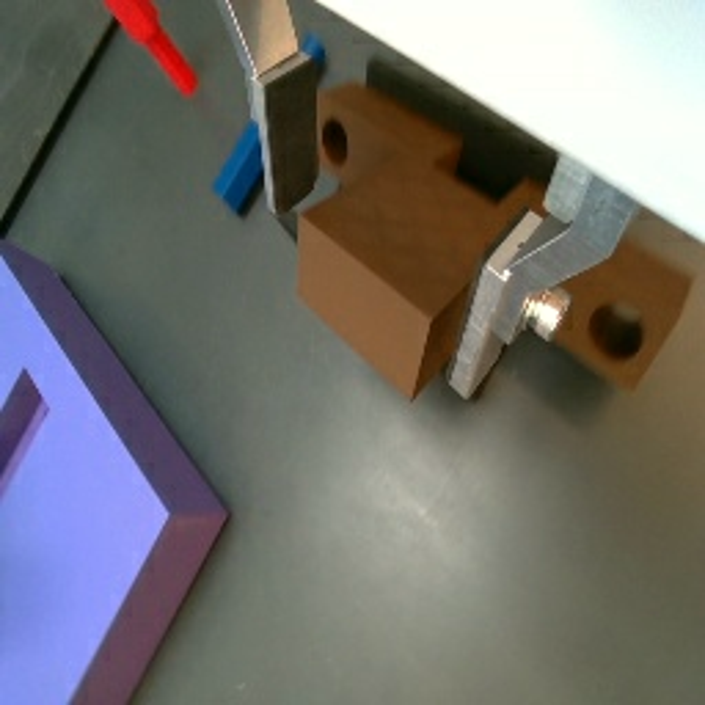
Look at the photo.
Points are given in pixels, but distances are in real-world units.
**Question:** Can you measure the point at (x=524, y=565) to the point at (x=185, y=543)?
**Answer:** ~169 mm

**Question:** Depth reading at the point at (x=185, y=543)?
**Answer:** ~226 mm

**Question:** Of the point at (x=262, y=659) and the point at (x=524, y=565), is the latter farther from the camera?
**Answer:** No

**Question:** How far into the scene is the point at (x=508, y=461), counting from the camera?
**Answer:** ~208 mm

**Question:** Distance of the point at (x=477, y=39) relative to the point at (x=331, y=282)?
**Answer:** ~97 mm

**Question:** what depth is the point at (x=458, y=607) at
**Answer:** ~203 mm

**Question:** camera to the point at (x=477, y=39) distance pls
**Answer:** ~71 mm

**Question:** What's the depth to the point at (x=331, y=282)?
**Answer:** ~162 mm

